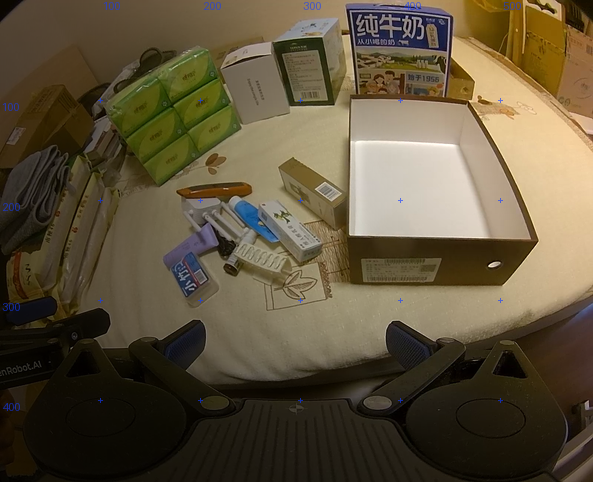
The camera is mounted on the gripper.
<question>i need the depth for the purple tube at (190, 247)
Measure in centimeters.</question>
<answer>46.8</answer>
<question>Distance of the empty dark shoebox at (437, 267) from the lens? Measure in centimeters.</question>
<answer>32.3</answer>
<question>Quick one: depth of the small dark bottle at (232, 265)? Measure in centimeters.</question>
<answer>43.8</answer>
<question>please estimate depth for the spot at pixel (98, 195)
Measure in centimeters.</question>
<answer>58.1</answer>
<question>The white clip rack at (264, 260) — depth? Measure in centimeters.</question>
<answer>40.1</answer>
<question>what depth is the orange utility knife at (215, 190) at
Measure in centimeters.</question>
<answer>50.9</answer>
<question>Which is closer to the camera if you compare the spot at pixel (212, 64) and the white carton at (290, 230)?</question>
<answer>white carton at (290, 230)</answer>
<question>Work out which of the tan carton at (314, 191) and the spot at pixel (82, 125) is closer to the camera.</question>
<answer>tan carton at (314, 191)</answer>
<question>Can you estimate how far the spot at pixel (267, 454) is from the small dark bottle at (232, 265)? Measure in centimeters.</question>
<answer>40.8</answer>
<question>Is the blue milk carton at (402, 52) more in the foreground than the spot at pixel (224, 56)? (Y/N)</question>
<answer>Y.</answer>
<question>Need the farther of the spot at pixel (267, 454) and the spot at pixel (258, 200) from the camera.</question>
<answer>spot at pixel (258, 200)</answer>
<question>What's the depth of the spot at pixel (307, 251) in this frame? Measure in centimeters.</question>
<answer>41.1</answer>
